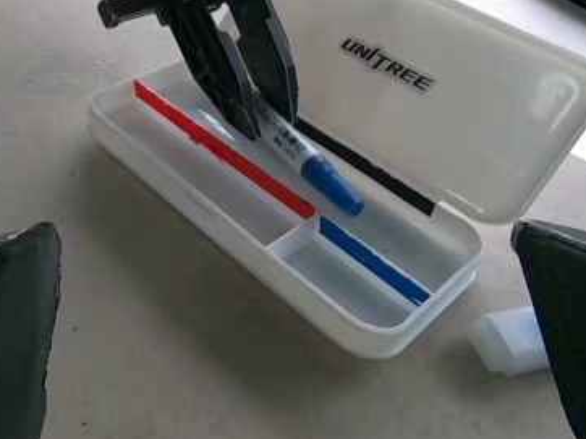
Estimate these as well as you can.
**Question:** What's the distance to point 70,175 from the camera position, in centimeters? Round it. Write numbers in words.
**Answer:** Thirty centimetres.

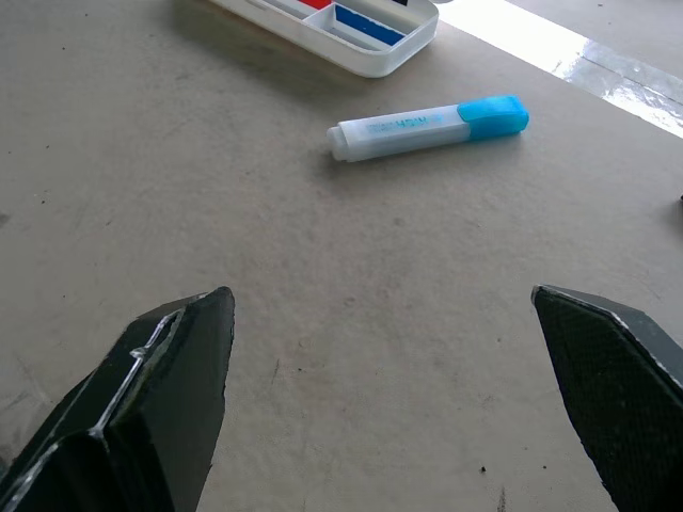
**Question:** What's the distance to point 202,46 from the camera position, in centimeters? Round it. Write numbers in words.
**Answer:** Twenty-seven centimetres.

